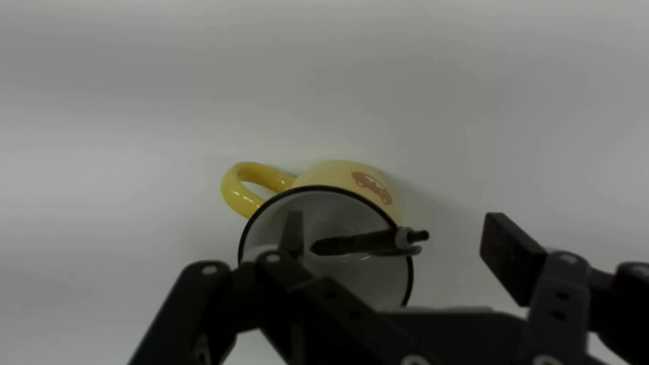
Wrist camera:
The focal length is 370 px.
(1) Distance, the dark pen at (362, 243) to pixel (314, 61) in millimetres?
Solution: 126 millimeters.
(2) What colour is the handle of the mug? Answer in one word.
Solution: Yellow
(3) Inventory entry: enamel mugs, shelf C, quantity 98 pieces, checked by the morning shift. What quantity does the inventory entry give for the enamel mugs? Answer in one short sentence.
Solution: The entry gives a quantity of 98 pieces.
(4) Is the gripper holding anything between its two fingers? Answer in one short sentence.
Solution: No, the gripper is open and nothing is held between its fingers.
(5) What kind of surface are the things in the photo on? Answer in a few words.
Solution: A plain, pale surface
